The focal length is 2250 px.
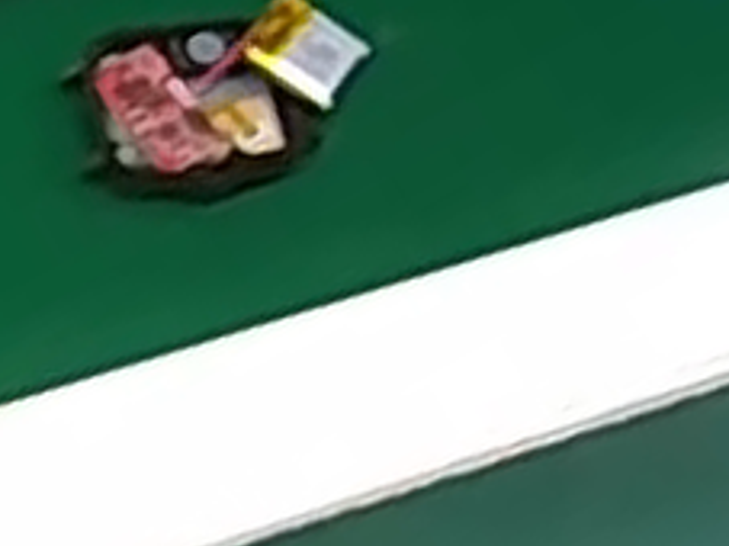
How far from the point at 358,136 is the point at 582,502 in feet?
0.29

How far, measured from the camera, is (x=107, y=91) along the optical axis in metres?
0.46

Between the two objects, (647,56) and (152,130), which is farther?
(647,56)

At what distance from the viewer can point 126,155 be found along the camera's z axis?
44.9 cm

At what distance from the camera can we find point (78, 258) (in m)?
0.44

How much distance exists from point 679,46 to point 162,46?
0.12 meters

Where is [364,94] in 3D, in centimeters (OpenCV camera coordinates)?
(0.0, -3.7, 47.0)

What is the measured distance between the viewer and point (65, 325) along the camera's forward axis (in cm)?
43.2

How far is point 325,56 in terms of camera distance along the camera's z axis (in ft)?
1.52

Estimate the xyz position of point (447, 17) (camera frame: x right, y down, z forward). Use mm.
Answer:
(18, -55, 490)

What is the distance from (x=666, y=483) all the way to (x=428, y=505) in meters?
0.05

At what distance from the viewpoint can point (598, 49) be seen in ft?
1.64

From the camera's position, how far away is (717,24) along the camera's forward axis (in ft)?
1.65

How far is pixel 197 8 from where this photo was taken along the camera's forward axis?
1.554ft

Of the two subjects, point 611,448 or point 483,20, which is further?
point 483,20

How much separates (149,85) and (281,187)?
0.03 meters

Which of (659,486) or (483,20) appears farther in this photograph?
(483,20)

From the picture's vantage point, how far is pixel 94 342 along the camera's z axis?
433mm

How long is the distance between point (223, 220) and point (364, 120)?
0.134ft

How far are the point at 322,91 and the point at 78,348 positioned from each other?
7.5 centimetres

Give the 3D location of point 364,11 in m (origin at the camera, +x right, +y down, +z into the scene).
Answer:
(0.000, -0.056, 0.485)
